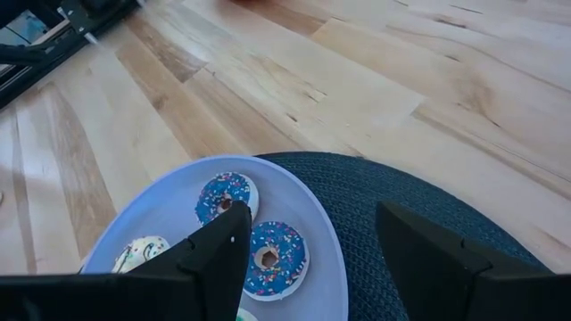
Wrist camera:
Question: I need the approach-axis distance from the fingertips to the small donut at x=230, y=186. (Unit: m) A rough figure will do.
Answer: approx. 0.10 metres

Question: Is the lavender plate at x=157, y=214 beyond where the jaws end up after a 0.3 metres advance along their pointing direction?
Answer: no

Question: how far is the lavender plate off the gripper line vertically in the hand cam
(Unit: m) A rough figure will do.
Answer: 0.07 metres down

Question: Am I to the right of the small donut at x=230, y=186, meaning I should slide left?
Answer: yes

Question: How far to the side of the end effector does the lavender plate lie? (Unit: m) A rough figure will do.
Answer: 0.12 metres left

